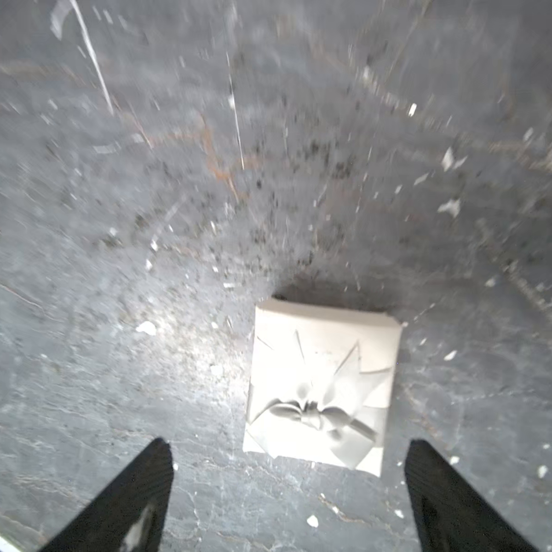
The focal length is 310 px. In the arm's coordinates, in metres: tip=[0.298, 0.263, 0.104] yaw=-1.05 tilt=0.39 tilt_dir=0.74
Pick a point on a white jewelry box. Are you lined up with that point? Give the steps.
White jewelry box: at (323, 382)
Spot straight below the gripper: (316, 380)
Gap right in the picture ≈ 0.003 m
Gap up in the picture ≈ -0.001 m
Picture right, in the arm's axes = (cos(yaw), sin(yaw)) = (cos(-1.05), sin(-1.05)) = (0.498, -0.867)
Picture up, in the arm's axes = (-sin(yaw), cos(yaw)) = (0.867, 0.498)
Move = gap right · picture right + gap up · picture up = 0.003 · (0.498, -0.867) + (-0.001) · (0.867, 0.498) = (0.001, -0.003) m
Goal = tip + move = (0.298, 0.263) + (0.001, -0.003) = (0.299, 0.260) m
Distance to move = √(0.001² + (-0.003)²) = 0.003 m
Lined up (within 0.02 m)? 0.003 < 0.02, so yes
